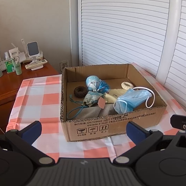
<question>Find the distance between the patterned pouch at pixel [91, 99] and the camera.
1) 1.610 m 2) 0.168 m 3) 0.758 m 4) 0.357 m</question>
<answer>4</answer>
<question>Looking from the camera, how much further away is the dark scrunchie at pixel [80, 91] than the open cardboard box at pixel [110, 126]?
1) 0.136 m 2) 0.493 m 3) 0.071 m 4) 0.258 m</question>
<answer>1</answer>
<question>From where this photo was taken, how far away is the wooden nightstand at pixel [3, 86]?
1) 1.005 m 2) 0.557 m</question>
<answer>2</answer>
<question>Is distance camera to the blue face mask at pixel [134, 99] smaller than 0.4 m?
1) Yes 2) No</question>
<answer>1</answer>
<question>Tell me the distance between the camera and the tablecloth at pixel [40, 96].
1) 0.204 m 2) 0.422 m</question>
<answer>2</answer>
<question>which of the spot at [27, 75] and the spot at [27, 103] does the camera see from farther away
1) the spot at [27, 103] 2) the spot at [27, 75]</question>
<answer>2</answer>
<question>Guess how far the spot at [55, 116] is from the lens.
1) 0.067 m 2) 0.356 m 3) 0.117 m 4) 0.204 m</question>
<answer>2</answer>
